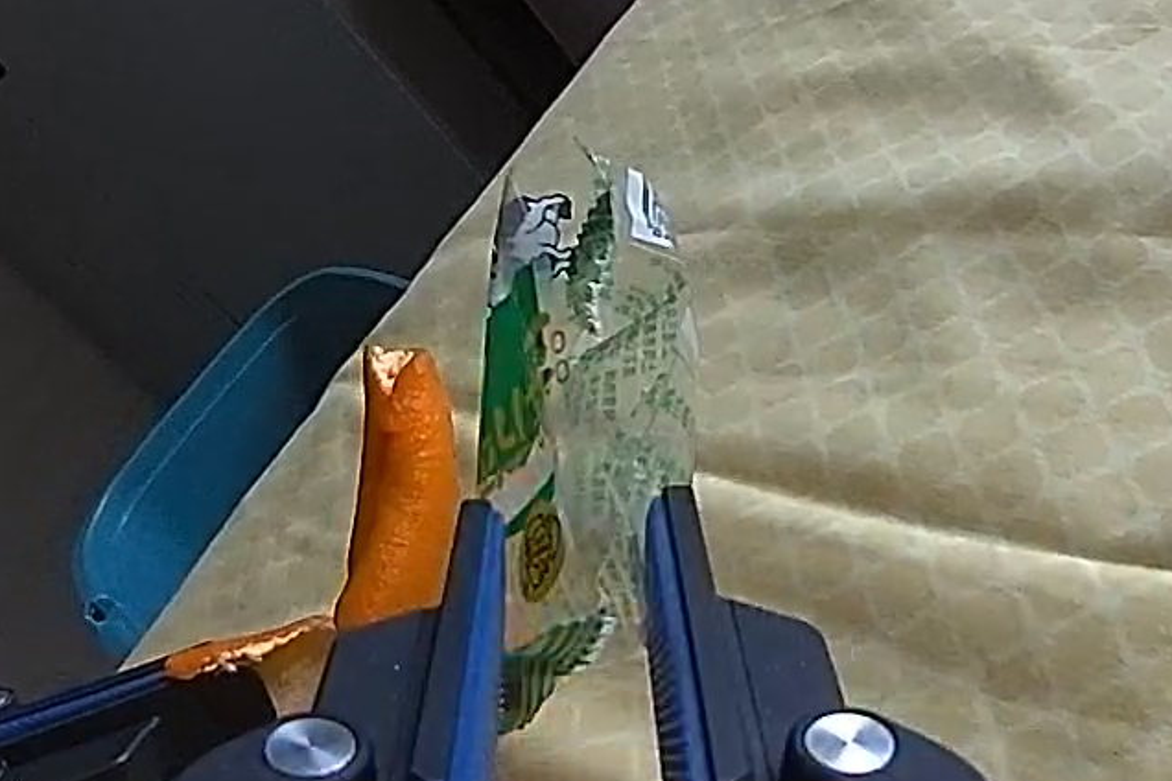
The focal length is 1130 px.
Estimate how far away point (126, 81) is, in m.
0.924
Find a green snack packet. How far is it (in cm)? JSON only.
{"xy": [592, 358], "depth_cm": 12.4}
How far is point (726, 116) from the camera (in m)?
0.299
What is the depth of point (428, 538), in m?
0.176
